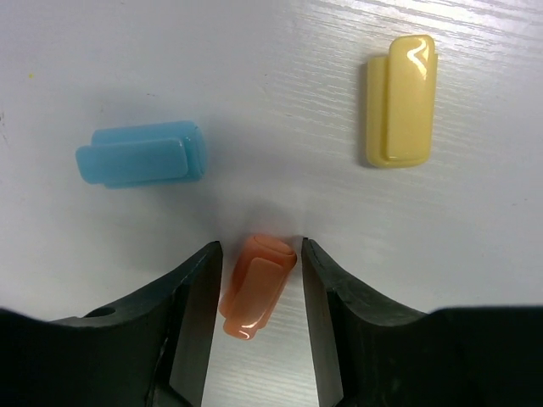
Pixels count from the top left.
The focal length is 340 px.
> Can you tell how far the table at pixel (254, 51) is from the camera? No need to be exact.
0.12 meters
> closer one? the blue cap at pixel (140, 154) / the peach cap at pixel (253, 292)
the blue cap
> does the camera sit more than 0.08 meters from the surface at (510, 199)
yes
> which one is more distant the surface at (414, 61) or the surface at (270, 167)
the surface at (270, 167)
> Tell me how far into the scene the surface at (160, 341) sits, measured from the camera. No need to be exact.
0.07 meters
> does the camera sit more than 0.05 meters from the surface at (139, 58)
yes
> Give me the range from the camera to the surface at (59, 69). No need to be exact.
0.13 meters
